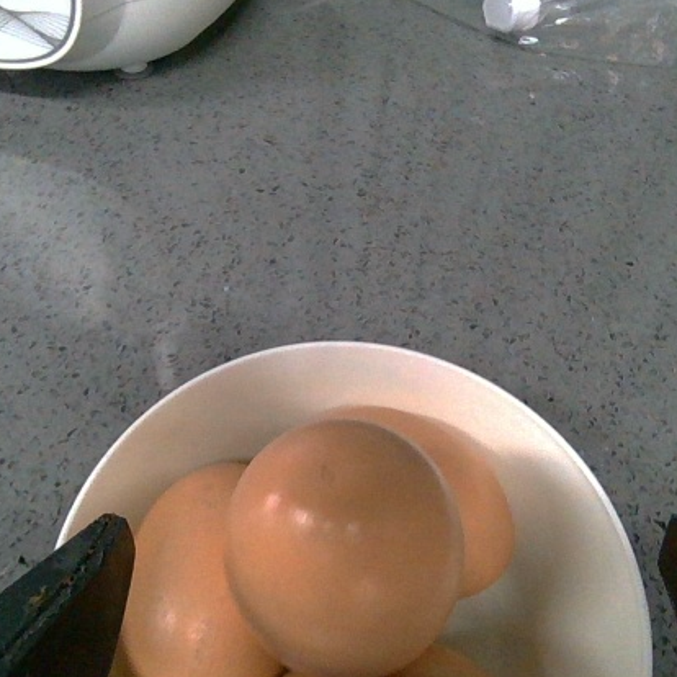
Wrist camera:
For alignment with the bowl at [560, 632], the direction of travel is right.
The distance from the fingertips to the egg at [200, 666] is 5.0 centimeters.
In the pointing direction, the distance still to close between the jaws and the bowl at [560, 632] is 1.9 centimeters.
